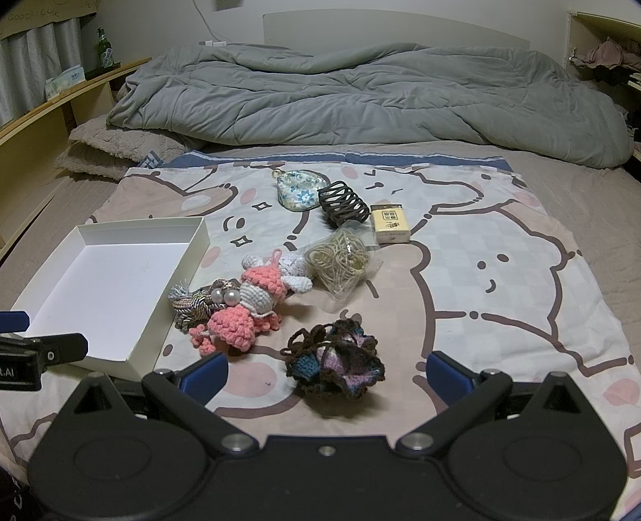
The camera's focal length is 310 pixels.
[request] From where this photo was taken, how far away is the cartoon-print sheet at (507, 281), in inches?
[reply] 14.5
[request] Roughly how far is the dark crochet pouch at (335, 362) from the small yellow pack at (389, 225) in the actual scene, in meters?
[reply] 0.251
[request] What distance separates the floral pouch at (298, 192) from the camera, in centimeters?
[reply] 52.4
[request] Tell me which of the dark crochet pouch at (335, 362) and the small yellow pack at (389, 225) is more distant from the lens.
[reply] small yellow pack
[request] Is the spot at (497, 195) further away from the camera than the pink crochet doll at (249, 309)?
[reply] yes
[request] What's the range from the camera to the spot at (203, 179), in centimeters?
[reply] 63.2
